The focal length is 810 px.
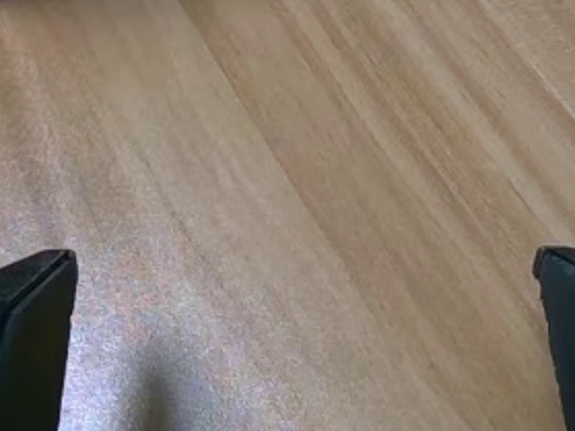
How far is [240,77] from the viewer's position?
0.174m

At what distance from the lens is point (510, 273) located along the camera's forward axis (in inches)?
6.10

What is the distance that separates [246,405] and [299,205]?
0.134ft

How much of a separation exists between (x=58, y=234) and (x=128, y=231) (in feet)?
0.046

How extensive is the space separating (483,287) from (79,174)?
0.268ft

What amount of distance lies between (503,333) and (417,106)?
5.0cm

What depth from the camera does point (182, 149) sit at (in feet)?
0.544

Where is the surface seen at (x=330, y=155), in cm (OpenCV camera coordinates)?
(0.8, -1.2, 16.6)

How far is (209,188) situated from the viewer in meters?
0.162

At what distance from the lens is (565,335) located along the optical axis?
0.380ft

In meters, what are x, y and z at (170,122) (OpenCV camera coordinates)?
(-0.025, -0.019, 0.169)

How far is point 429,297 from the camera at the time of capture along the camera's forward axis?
0.501 feet

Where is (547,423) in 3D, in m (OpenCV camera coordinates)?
(0.045, 0.036, 0.143)

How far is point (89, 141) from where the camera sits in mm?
166

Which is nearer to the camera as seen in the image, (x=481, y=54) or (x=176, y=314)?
(x=176, y=314)

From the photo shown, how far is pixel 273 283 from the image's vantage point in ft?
0.503

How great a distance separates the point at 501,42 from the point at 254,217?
6.7 cm

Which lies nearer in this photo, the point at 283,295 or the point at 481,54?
the point at 283,295

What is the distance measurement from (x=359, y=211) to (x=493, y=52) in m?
0.048

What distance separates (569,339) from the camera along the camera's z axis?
11.4cm
